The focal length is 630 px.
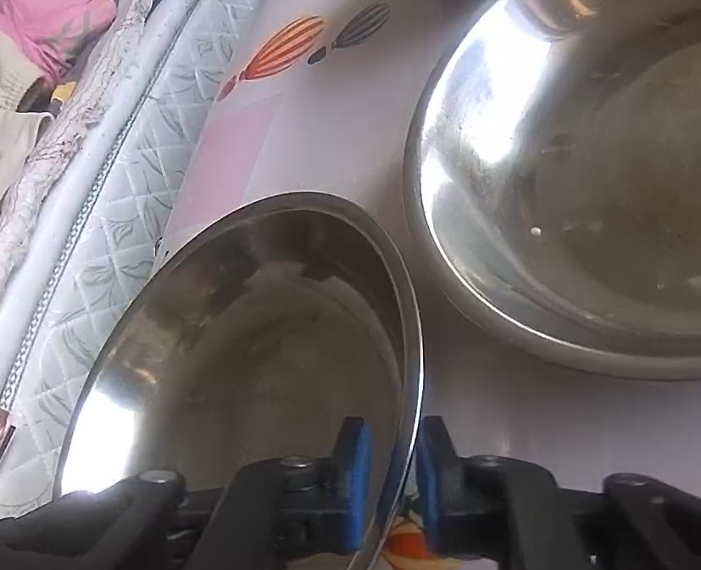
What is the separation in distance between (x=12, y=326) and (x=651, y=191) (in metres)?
0.552

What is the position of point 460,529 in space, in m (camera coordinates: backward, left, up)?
(-0.092, -0.017, -0.038)

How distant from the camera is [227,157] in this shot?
1.253ft

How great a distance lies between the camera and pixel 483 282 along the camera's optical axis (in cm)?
16.7

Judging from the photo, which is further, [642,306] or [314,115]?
[314,115]

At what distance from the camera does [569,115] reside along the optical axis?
20.8 cm

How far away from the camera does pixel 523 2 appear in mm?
217

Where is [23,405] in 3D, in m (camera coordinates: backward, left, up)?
(-0.530, 0.307, -0.112)

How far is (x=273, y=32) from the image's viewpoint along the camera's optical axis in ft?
1.459

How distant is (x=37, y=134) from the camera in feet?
2.422

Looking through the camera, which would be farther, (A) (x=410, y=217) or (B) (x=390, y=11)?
(B) (x=390, y=11)

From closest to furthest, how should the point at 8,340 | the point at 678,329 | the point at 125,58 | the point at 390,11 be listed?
the point at 678,329
the point at 390,11
the point at 8,340
the point at 125,58

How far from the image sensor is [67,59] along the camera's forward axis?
35.15 inches

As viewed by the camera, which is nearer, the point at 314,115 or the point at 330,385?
the point at 330,385

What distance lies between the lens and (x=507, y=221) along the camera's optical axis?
19.6 centimetres

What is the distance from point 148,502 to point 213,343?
0.507 ft

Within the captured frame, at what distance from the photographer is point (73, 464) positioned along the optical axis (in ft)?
0.720

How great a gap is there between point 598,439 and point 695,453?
1.06 inches

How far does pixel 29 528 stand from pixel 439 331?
14.7cm

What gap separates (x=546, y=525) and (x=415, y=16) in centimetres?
31.6

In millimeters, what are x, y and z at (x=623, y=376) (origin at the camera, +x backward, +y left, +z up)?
(-121, -56, -19)

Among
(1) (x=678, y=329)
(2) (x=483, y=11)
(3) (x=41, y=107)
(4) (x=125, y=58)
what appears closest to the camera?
(1) (x=678, y=329)

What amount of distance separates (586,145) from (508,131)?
29 mm
